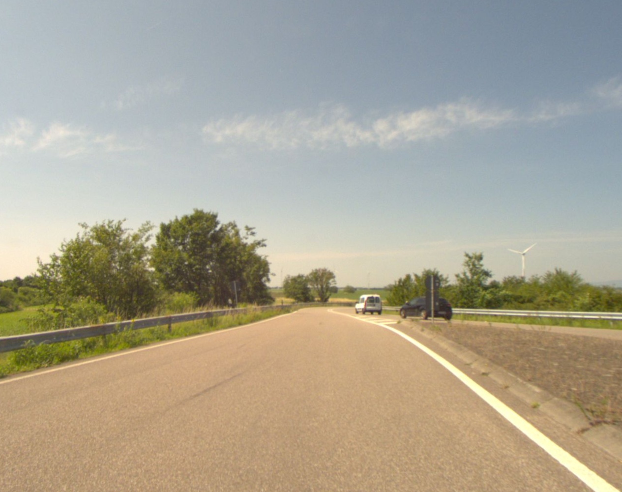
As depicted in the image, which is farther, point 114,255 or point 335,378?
point 114,255

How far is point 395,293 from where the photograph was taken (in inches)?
2193

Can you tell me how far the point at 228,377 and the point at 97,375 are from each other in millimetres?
2645

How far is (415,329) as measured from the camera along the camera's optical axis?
1676 centimetres

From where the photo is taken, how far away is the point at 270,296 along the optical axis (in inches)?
2332

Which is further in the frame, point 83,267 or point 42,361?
point 83,267

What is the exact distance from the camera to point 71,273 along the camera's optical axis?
2000 cm

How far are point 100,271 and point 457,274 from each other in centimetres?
3085

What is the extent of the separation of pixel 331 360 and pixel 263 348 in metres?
2.60

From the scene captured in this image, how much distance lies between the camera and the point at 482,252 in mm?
39937

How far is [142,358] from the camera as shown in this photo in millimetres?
10128

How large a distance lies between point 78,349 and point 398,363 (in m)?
8.17

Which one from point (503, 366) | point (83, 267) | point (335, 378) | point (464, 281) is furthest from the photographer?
point (464, 281)

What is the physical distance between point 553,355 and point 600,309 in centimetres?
1997

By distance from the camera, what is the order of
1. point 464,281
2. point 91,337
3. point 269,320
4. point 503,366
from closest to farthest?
1. point 503,366
2. point 91,337
3. point 269,320
4. point 464,281

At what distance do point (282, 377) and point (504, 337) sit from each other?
7477mm

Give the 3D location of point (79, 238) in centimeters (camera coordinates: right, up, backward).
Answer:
(-1089, 40, -1950)

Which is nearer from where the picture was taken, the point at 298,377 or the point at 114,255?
the point at 298,377

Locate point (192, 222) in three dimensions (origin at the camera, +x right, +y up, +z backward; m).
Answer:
(-9.14, 1.84, -32.93)

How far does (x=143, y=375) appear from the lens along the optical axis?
8001 millimetres

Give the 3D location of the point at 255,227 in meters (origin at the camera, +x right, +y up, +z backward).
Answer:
(-5.21, 1.64, -39.74)

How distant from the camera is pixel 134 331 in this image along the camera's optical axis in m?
12.1

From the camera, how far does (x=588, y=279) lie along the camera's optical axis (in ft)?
272
